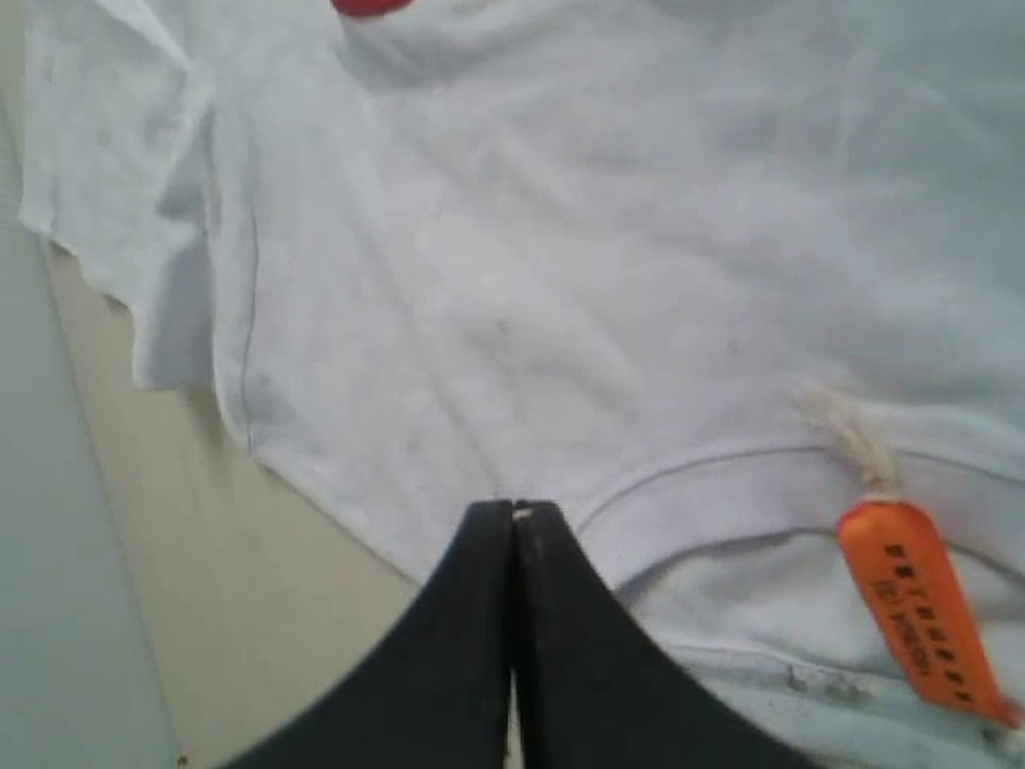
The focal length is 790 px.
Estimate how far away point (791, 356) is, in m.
0.157
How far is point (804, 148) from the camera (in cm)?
14.5
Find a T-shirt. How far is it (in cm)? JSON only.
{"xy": [471, 249], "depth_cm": 20.5}
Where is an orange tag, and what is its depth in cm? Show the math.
Pixel: (894, 551)
Edges: (886, 638), (966, 603)
Apparent size = √((966 - 886)² + (638 - 603)²) = 87 px
Physical size ≈ 1.5 cm
Distance = focal length · physical size / apparent size = 790 · 1.5 / 87 = 13.6 cm
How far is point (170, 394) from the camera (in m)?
0.350
